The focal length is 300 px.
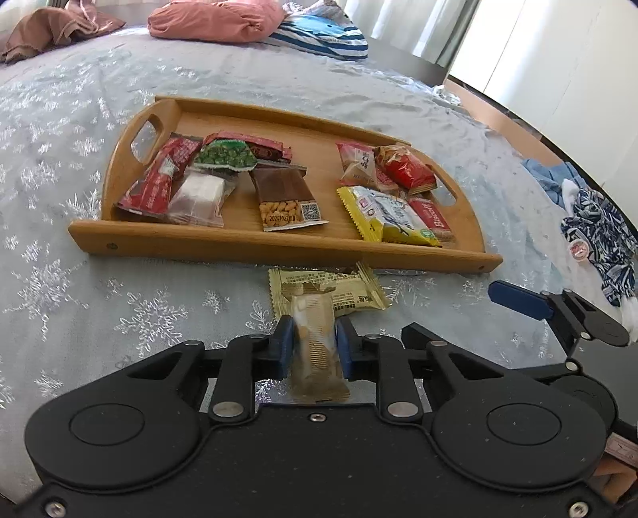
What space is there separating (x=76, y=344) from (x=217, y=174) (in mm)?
165

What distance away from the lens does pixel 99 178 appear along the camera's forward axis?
20.2 centimetres

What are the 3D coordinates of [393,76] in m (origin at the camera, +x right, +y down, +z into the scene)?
(0.340, -0.786, 1.148)

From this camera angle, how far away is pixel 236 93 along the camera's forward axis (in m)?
0.426

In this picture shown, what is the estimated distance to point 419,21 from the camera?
130.3 cm

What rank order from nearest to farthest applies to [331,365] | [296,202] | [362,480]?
[362,480]
[331,365]
[296,202]

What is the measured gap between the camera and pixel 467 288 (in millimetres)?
253

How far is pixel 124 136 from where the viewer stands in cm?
19.4

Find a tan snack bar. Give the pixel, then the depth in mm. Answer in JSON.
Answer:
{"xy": [315, 350], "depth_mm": 129}

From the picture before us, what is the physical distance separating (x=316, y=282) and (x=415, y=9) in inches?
73.49

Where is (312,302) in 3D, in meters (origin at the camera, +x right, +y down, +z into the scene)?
(-0.003, 0.026, 0.149)

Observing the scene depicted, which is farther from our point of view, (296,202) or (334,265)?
(296,202)

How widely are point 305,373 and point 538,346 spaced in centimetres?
24.4

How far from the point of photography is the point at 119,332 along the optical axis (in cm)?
13.2

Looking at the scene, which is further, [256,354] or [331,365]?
[331,365]

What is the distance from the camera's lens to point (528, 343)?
0.220 meters

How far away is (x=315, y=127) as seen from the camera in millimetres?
381

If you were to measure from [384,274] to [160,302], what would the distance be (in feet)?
0.531
